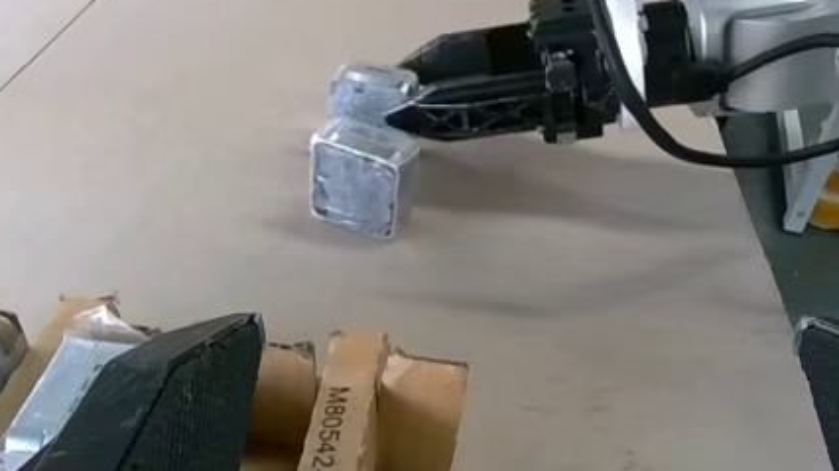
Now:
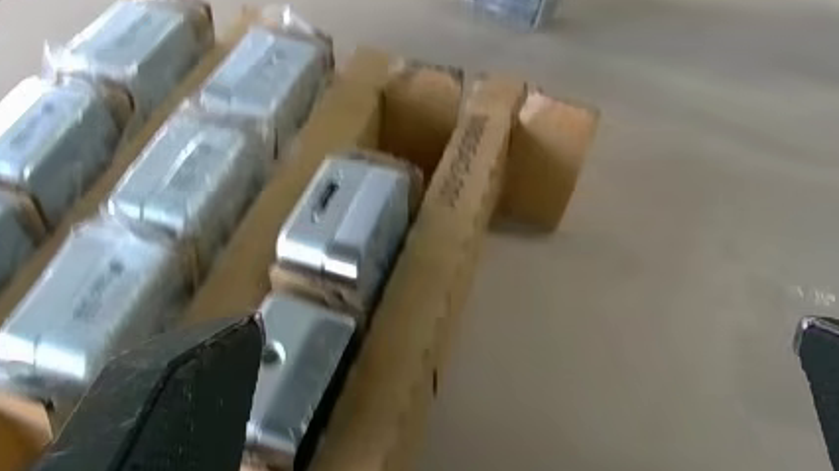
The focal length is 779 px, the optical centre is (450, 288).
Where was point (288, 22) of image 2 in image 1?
[108, 324]
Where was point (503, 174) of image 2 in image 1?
[377, 438]
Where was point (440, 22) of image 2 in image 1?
[289, 253]
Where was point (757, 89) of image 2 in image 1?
[626, 266]
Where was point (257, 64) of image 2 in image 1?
[73, 381]
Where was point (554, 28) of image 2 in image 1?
[411, 231]
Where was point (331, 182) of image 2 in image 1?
out of view
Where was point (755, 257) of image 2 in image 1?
[662, 468]
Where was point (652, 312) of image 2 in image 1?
out of view
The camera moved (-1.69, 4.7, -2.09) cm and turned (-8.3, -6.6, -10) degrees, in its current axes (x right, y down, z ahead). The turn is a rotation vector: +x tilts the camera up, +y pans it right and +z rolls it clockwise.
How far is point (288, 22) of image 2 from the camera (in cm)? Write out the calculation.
In image 1: (108, 324)
Lens distortion: small
Corrected for the turn = (108, 324) rotated by (8.3, 6.6, 10) degrees = (216, 162)
Parallax in y = 162 − 22 = 140 px
Pixels from centre = 162 − 288 = -126 px
Depth = (focal length × move down − pixels from centre × move ahead) ÷ parallax = (779 × 4.7 − (-126) × (-2.09)) ÷ 140 = (3661.3 − 263.34) ÷ 140 = 3397.96 ÷ 140 = 24.3 cm
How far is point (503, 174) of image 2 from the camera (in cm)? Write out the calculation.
In image 1: (377, 438)
Lens distortion: small
Corrected for the turn = (377, 438) rotated by (8.3, 6.6, 10) degrees = (452, 316)
Parallax in y = 316 − 174 = 142 px
Pixels from centre = 316 − 288 = 28 px
Depth = (focal length × move down − pixels from centre × move ahead) ÷ parallax = (779 × 4.7 − 28 × (-2.09)) ÷ 142 = (3661.3 − (-58.52)) ÷ 142 = 3719.82 ÷ 142 = 26.2 cm
